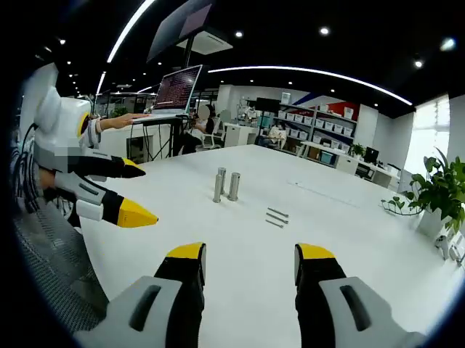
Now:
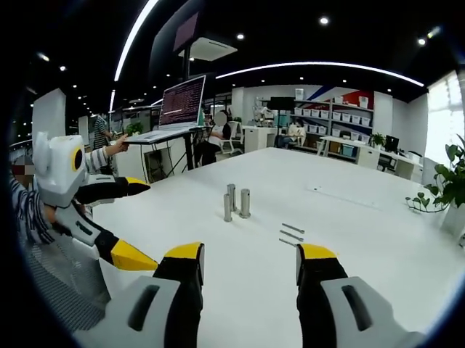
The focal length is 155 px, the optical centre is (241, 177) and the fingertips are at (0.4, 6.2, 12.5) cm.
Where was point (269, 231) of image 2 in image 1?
[255, 213]
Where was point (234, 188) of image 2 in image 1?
[224, 171]
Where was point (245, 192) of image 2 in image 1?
[235, 175]
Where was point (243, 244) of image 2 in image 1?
[232, 223]
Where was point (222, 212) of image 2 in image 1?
[212, 194]
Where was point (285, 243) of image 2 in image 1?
[270, 223]
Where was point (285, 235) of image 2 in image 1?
[270, 217]
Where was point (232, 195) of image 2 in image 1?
[223, 178]
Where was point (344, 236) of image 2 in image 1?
[325, 224]
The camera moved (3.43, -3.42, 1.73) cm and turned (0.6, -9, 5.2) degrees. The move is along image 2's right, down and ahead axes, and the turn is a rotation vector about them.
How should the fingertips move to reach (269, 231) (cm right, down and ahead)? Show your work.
Same point in image 1: (255, 213)
Lens distortion: too large to triangulate
Depth by eye: about 29.7 cm
Right of the camera: about 5.7 cm
Down from the camera: about 11.0 cm
From the fingertips = (right, down, depth) - fingertips = (5.7, 11.0, 29.7) - (0.4, 6.2, 12.5) = (5.3, 4.8, 17.2) cm
Between the fingers? no
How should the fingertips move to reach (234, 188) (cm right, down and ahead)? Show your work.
Same point in image 1: (224, 171)
Lens distortion: small
Without the rotation = (224, 171) rotated by (-0.6, 9, -5.2) degrees = (248, 173)
Disparity in y = 173 - 188 = -15 px
Pixels from centre = 173 - 177 = -4 px
Depth = (focal length * move down - pixels from centre * move ahead) / disparity = (155 * (-3.42) - (-4) * 1.73) / (-15) = (-530.1 - (-6.92)) / (-15) = -523.18 / (-15) = 34.9 cm
Right of the camera = (x - centre x) * depth / focal length = (234 - 241) * 34.9 / 155 = -1.6 cm
Down from the camera = (y - centre y) * depth / focal length = (188 - 177) * 34.9 / 155 = 2.5 cm
From the fingertips = (right, down, depth) - fingertips = (-1.6, 2.5, 34.9) - (0.4, 6.2, 12.5) = (-2.0, -3.7, 22.4) cm
Between the fingers? no
